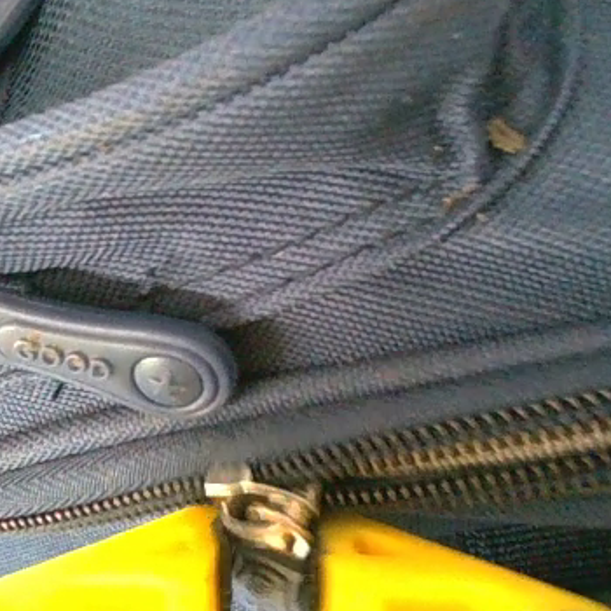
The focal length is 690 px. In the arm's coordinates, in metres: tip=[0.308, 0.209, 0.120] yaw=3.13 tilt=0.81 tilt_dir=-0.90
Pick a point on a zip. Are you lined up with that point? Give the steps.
Zip: pixel (578, 437)
Where the gripper would land if lowered straight down: (271, 540)
Offset right in the image ≈ 0.039 m
Offset up in the image ≈ 0.016 m
Image right, in the arm's axes = (cos(yaw), sin(yaw)) = (cos(3.13), sin(3.13)) = (-1.000, 0.012)
Image up, in the arm's axes = (-sin(yaw), cos(yaw)) = (-0.012, -1.000)
Move = offset right * image right + offset up * image up = 0.039 * (-1.000, 0.012) + 0.016 * (-0.012, -1.000) = (-0.039, -0.016) m
Goal = tip + move = (0.308, 0.209) + (-0.039, -0.016) = (0.269, 0.193) m
Distance to move = sqrt((-0.039)^2 + (-0.016)^2) = 0.042 m
Lined up (within 0.02 m)? 0.042 >= 0.02, so no
